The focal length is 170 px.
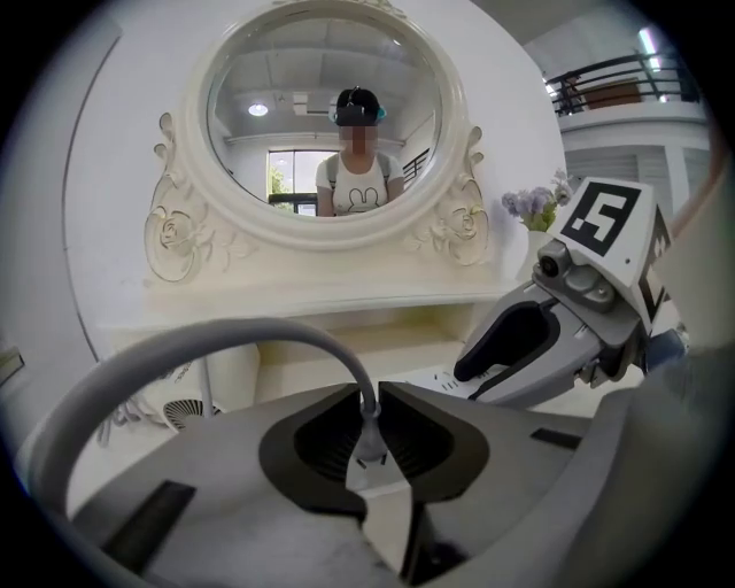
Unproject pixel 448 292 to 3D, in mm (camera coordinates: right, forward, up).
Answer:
(103, 209, 2)

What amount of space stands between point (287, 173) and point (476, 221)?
3705 mm

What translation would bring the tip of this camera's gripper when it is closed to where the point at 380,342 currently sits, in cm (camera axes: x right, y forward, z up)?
(1.3, 15.1, -2.3)

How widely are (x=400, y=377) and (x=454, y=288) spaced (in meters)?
0.146

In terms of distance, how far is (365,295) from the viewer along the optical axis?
0.624 feet

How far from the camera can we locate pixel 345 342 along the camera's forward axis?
0.852 feet

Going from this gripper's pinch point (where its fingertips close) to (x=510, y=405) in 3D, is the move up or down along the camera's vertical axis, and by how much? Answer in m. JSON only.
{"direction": "down", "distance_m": 0.022}

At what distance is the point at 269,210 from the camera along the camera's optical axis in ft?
0.707

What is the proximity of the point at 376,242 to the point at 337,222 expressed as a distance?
71mm

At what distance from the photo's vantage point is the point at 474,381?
139 mm

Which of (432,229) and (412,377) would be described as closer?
(412,377)

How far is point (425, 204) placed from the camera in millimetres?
269

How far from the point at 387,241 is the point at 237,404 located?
0.929 ft

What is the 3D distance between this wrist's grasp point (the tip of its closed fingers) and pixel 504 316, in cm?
12.1

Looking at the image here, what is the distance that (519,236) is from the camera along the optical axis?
1.213ft

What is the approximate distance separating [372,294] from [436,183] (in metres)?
0.237

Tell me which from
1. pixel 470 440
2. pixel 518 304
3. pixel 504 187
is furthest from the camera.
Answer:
pixel 504 187

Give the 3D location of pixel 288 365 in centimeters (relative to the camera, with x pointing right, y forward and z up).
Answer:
(-10.1, 20.3, -9.4)

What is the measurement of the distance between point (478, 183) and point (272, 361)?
50.3cm

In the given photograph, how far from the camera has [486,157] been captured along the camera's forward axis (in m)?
0.299

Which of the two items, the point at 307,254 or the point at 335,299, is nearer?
the point at 335,299

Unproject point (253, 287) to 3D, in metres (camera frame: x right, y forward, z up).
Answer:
(-0.181, 0.245, 0.009)

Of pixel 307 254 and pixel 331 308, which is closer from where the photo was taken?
pixel 331 308

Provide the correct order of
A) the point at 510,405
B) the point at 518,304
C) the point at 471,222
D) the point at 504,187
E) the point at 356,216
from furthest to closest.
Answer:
the point at 504,187 → the point at 471,222 → the point at 356,216 → the point at 518,304 → the point at 510,405

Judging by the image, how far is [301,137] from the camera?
8.610 ft

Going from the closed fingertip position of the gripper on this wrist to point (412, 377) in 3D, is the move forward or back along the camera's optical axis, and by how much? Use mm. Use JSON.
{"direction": "forward", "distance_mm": 42}

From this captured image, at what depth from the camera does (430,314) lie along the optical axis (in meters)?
0.330
